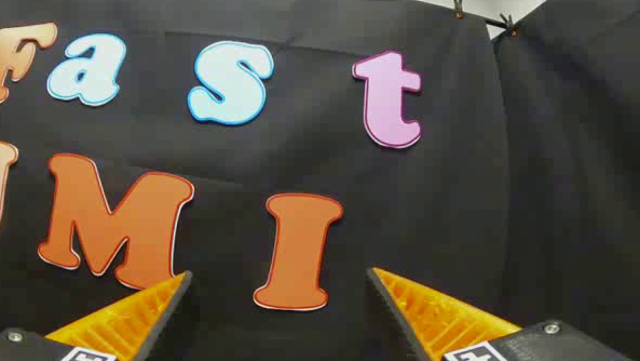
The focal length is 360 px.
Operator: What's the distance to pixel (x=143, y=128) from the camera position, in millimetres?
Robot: 733
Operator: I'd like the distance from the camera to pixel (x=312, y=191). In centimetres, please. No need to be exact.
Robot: 79
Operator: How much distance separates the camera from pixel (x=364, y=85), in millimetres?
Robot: 866
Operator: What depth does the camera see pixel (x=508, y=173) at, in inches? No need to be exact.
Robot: 36
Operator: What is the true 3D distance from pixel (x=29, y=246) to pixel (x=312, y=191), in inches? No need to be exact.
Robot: 28
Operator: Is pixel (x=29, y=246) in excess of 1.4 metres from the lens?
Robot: no
